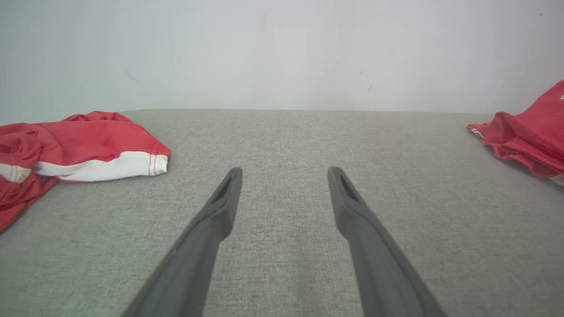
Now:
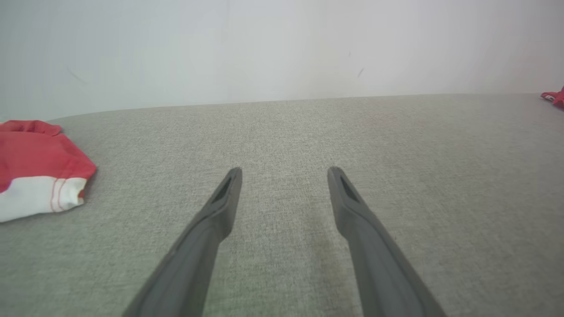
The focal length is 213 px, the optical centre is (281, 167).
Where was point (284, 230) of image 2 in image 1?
[300, 196]
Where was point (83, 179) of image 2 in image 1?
[166, 156]
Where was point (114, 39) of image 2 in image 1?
[166, 50]
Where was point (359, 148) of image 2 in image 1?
[356, 150]
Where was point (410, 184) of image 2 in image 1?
[388, 176]
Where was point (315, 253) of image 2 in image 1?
[319, 209]
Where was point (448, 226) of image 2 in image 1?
[408, 203]
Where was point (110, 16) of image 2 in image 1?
[165, 31]
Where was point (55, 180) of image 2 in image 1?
[150, 155]
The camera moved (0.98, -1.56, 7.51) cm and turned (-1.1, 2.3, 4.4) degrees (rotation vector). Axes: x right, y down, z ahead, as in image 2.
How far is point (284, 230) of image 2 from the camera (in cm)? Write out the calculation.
In image 1: (300, 196)
Lens distortion: small
Corrected for the turn = (300, 196) rotated by (1.1, -2.3, -4.4) degrees = (293, 191)
Shift in y = 191 - 230 = -39 px
Pixels from centre = 191 - 167 = 24 px
Depth = (focal length * move down - pixels from centre * move ahead) / shift = (213 * (-1.56) - 24 * 7.51) / (-39) = (-332.28 - 180.24) / (-39) = -512.52 / (-39) = 13.1 cm
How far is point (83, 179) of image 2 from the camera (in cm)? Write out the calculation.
In image 1: (166, 156)
Lens distortion: too large to triangulate
Depth by eye ~ 15.1 cm
